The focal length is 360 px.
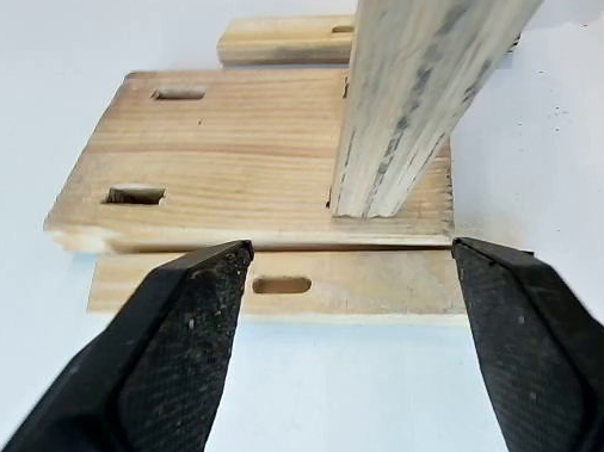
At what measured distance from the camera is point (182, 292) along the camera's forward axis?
69mm

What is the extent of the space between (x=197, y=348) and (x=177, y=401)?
0.40 inches

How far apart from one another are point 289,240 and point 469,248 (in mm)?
110

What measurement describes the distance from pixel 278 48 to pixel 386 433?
27.6 cm

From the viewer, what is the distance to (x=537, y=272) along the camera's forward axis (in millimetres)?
65

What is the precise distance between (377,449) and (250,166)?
155mm

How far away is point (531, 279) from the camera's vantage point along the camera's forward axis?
6.4 cm

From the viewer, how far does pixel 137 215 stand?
20.3 centimetres

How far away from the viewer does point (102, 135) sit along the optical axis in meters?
0.236

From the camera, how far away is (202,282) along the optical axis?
76 mm

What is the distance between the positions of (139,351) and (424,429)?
15.0cm

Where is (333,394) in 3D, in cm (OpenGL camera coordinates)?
(1.6, -8.3, -17.8)

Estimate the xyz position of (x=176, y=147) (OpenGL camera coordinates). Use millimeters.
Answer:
(-73, 46, -220)

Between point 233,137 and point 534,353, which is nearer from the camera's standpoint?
point 534,353

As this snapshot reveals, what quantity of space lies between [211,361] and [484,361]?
60 millimetres

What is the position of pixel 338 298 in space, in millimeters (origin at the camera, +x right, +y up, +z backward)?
(18, -36, -176)

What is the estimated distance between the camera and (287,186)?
19.6 centimetres

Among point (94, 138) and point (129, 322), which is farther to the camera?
point (94, 138)

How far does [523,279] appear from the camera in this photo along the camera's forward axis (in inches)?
2.53

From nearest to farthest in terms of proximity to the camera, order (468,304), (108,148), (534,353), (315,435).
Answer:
1. (534,353)
2. (468,304)
3. (315,435)
4. (108,148)

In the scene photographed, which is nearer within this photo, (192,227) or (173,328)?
(173,328)

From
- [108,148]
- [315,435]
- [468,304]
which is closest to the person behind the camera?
[468,304]

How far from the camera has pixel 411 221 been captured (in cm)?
17.7
